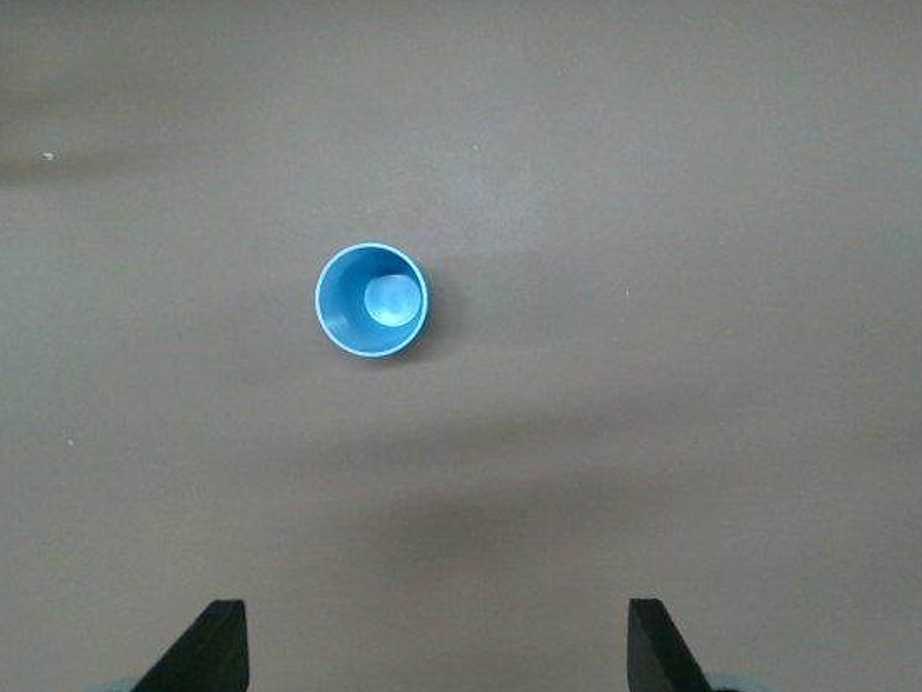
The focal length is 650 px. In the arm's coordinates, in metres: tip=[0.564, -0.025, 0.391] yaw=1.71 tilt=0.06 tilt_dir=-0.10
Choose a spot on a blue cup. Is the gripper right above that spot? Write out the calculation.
Blue cup: pixel (369, 287)
Going straight down, the gripper lands at: (475, 372)
Gap right in the picture ≈ -0.089 m
Gap up in the picture ≈ 0.076 m
Picture right, in the arm's axes = (cos(yaw), sin(yaw)) = (cos(1.71), sin(1.71)) = (-0.139, 0.990)
Picture up, in the arm's axes = (-sin(yaw), cos(yaw)) = (-0.990, -0.139)
Move = gap right × picture right + gap up × picture up = -0.089 × (-0.139, 0.990) + 0.076 × (-0.990, -0.139) = (-0.063, -0.099) m
New position = tip + move = (0.564, -0.025) + (-0.063, -0.099) = (0.501, -0.124) m
Distance to move = √((-0.063)² + (-0.099)²) = 0.117 m
Lined up (within 0.02 m)? 0.117 ≥ 0.02, so no
